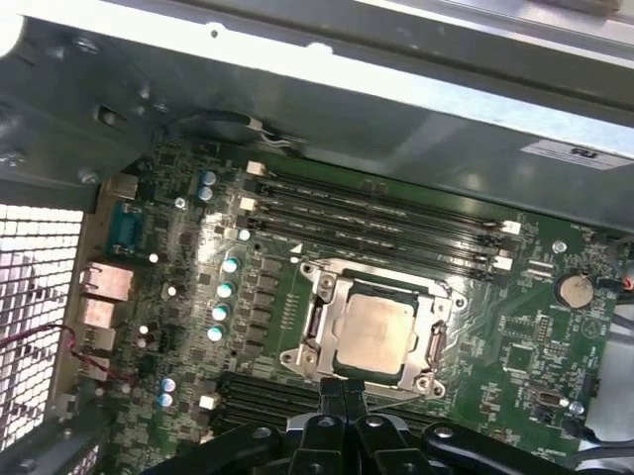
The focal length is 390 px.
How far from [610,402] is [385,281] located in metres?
0.174

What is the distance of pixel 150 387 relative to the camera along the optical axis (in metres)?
0.237

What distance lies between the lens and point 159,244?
0.766 feet

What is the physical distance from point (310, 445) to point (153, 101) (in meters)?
0.153

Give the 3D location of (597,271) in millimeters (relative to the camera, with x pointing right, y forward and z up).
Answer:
(174, 238, -18)

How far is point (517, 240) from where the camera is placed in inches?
9.31

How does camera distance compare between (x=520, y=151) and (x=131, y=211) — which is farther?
(x=131, y=211)

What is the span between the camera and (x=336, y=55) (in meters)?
0.085

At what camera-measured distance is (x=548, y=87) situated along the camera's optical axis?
0.085m

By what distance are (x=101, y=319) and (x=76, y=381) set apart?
0.046 m

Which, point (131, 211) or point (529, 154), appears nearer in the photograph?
point (529, 154)

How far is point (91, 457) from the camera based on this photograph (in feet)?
0.718

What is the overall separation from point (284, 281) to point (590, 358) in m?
0.195

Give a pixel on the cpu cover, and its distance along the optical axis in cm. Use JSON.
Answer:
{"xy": [342, 289], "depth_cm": 22.9}

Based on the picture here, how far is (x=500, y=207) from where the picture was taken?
0.235 metres

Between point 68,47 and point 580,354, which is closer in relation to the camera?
point 68,47

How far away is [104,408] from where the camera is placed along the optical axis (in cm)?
23.4

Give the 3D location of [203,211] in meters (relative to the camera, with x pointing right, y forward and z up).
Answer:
(-0.066, 0.233, 0.018)
